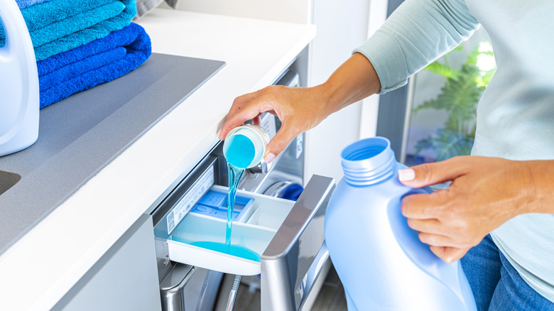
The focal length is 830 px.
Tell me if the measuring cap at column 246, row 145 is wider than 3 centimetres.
yes
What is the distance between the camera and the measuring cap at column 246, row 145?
I'd say 123.1 centimetres.
